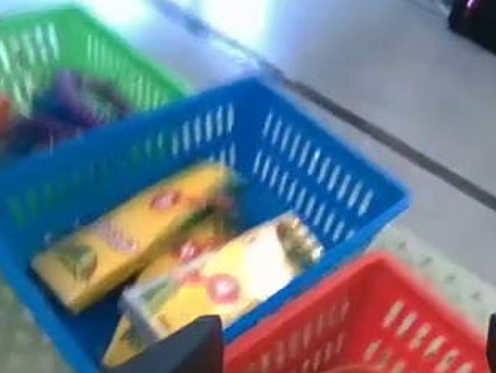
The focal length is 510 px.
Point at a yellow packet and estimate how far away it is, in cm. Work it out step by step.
Position in the image: (97, 254)
Opposite edges: (51, 287), (229, 173)
Size in the image = √((229 - 51)² + (287 - 173)²) = 211 px
Actual size ≈ 9.4 cm
Distance = focal length · actual size / size in the image = 510 · 9.4 / 211 = 22.7 cm
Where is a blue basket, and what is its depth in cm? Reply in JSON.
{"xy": [238, 126], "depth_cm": 27.4}
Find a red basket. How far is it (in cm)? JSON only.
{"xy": [368, 318], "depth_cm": 21.5}
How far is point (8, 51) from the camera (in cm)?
27.2
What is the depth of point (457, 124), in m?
2.150
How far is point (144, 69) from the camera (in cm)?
26.7
